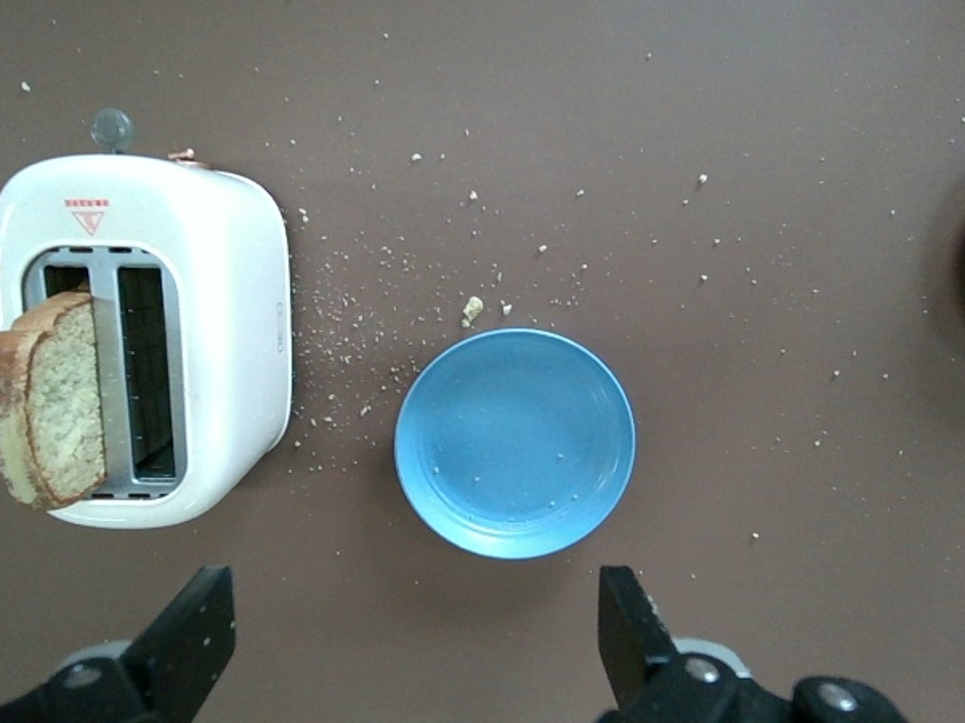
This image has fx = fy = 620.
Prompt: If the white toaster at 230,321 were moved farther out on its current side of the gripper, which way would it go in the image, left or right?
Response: left

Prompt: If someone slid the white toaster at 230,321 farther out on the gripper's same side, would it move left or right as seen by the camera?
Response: left

